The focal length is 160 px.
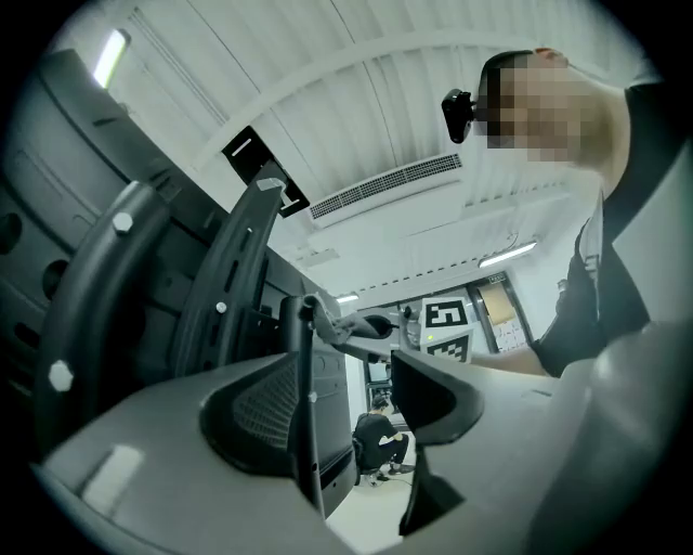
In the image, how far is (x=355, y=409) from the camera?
2.76 metres

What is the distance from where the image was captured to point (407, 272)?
314.9 cm

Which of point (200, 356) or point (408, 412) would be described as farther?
point (200, 356)

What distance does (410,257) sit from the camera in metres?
2.69

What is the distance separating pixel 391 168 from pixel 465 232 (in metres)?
1.69

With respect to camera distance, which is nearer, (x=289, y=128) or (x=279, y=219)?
(x=289, y=128)

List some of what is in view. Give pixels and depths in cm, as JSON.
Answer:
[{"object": "pole", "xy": [306, 423], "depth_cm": 15.3}]

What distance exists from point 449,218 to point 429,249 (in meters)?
1.05

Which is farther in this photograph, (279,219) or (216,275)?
(279,219)

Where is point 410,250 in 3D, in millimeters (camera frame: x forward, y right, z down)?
(2517, 1048, -375)

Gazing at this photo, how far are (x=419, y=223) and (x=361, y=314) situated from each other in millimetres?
1643

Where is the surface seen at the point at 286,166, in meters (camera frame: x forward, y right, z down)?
(1.270, -0.531, -0.969)

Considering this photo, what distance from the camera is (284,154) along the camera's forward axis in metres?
1.18

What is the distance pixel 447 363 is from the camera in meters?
0.06

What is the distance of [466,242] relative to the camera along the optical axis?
2.40 m

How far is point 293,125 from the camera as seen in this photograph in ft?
3.22

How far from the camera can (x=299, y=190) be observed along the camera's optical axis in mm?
410

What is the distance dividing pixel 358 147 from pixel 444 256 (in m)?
2.41
